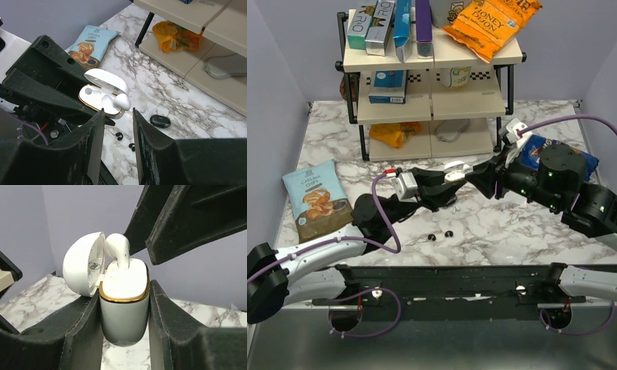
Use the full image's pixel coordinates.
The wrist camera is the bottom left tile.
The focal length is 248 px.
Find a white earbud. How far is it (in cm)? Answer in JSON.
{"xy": [117, 248], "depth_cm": 13.6}
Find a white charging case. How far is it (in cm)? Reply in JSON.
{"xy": [123, 312], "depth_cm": 10.1}
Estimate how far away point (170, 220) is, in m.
0.130
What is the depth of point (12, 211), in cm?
76.5
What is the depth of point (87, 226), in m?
0.853
